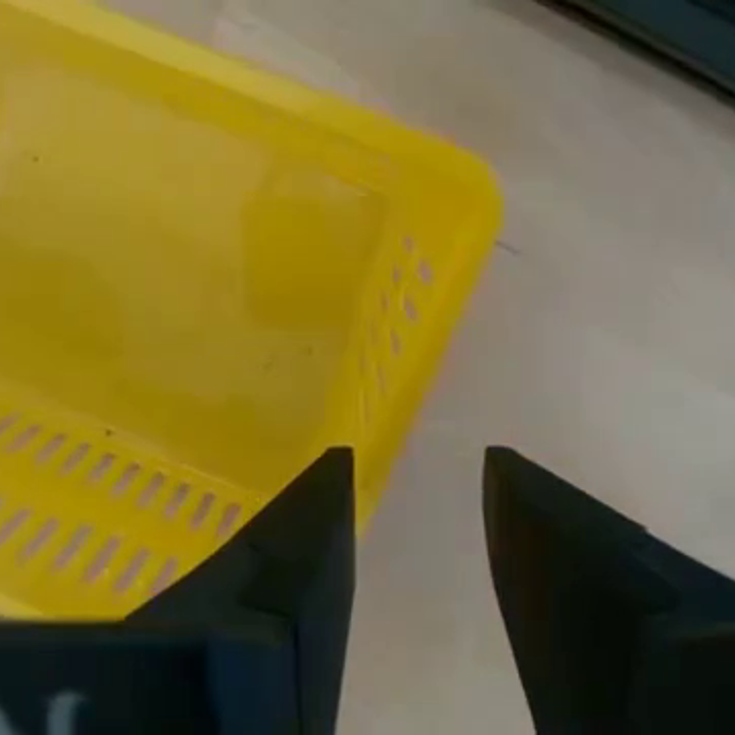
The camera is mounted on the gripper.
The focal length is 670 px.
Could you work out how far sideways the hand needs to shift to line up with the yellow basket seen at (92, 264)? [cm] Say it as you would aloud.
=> seven centimetres to the left
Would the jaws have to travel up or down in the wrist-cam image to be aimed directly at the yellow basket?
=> up
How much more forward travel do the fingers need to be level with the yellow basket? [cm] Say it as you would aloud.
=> six centimetres
